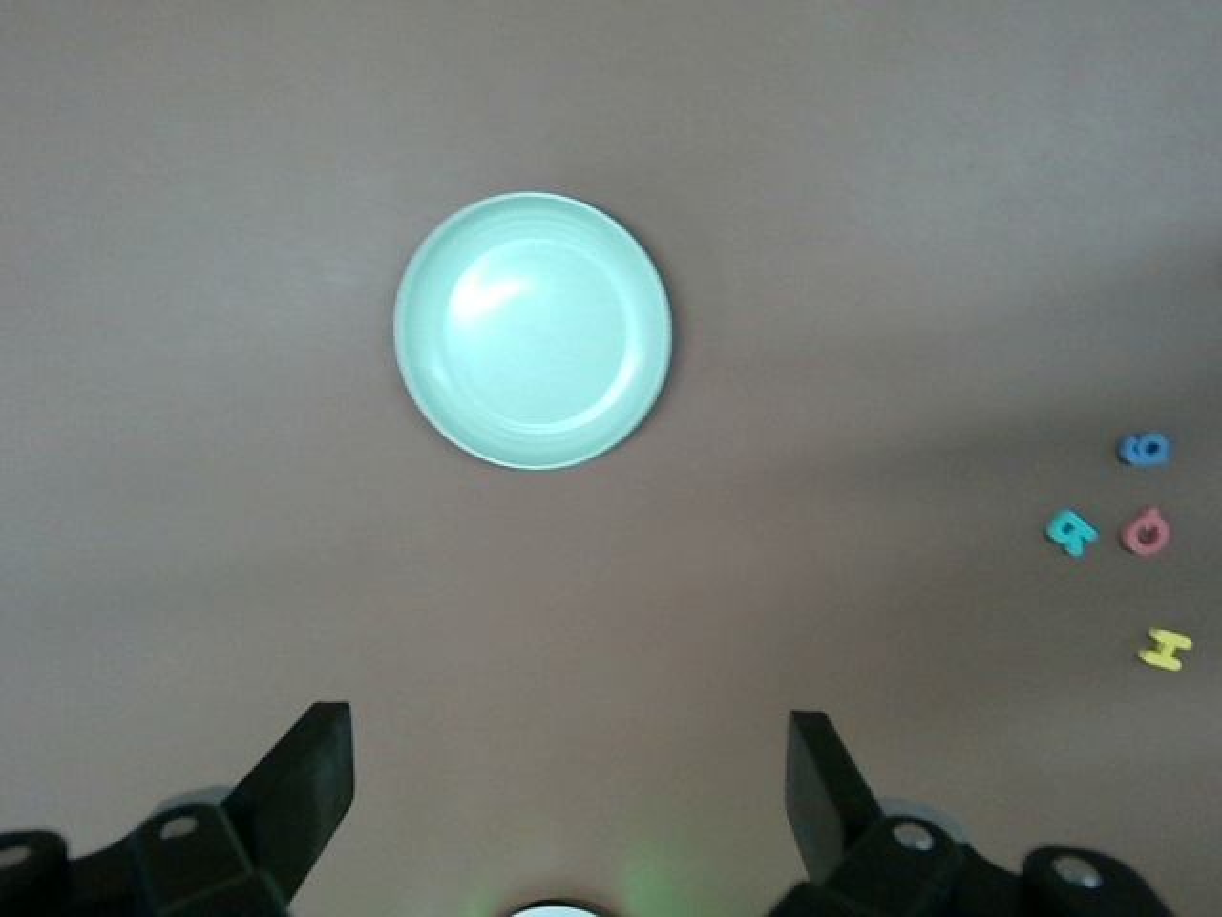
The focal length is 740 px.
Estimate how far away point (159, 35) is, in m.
0.519
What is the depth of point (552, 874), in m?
0.675
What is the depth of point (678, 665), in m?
0.626
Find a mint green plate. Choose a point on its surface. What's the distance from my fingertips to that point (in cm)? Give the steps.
Where the fingertips would meet: at (570, 746), depth ~ 16.4 cm
Mint green plate: at (531, 314), depth ~ 55.5 cm
Forward = object depth - fingertip depth = 55.5 - 16.4 = 39.1 cm
Right of the fingertips ~ -5.4 cm
Down from the fingertips ~ -17.6 cm
Straight-line distance = sqrt(forward**2 + right**2 + down**2) = sqrt(39.1**2 + (-5.4)**2 + (-17.6)**2) = 43.2 cm
